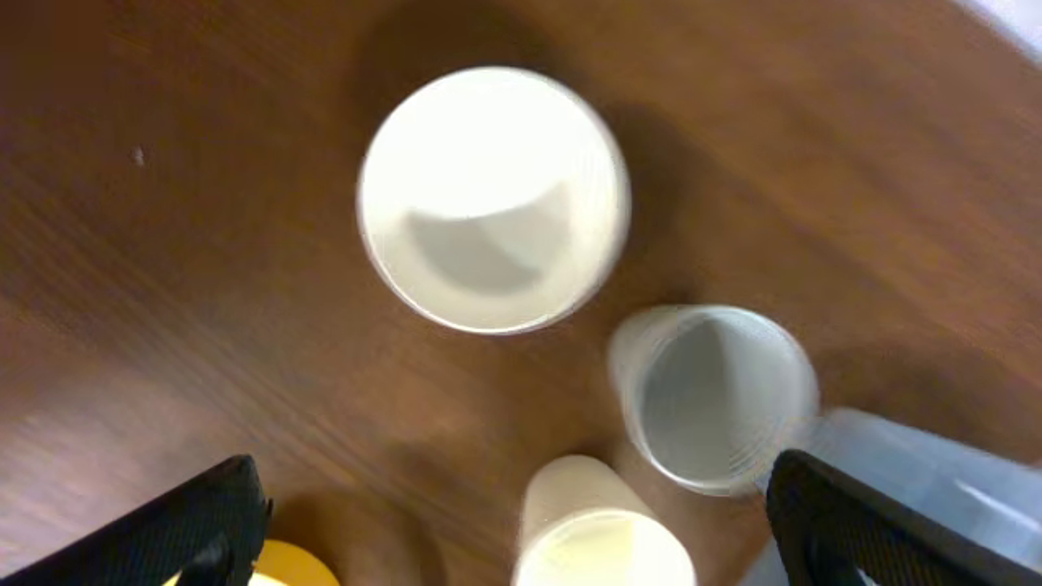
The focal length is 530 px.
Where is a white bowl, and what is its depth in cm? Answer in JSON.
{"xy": [494, 186], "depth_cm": 27.9}
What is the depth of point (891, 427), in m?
0.299
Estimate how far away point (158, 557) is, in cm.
6.8
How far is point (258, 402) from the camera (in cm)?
28.9
